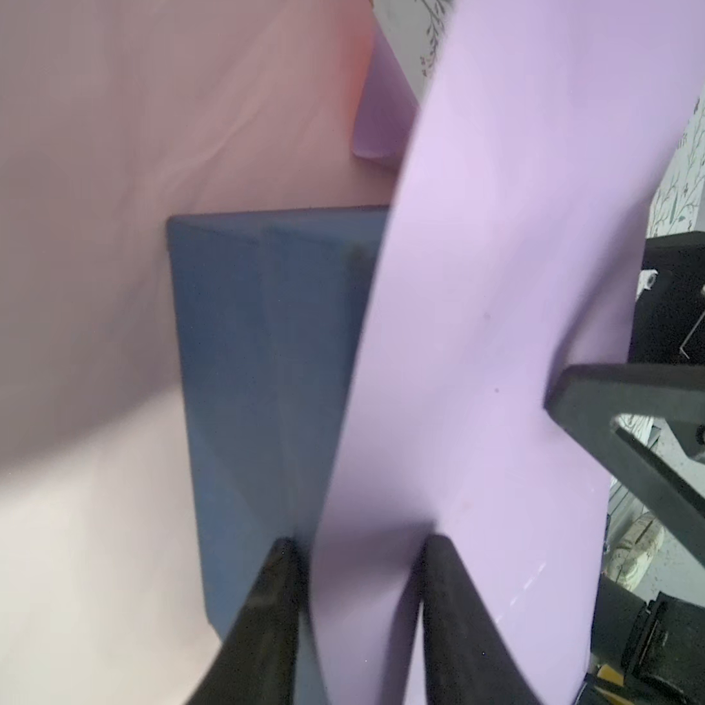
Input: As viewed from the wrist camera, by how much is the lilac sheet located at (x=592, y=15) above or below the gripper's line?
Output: up: 9.6 cm
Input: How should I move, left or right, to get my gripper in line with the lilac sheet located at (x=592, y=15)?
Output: right
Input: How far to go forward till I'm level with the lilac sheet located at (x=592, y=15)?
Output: 1.0 cm
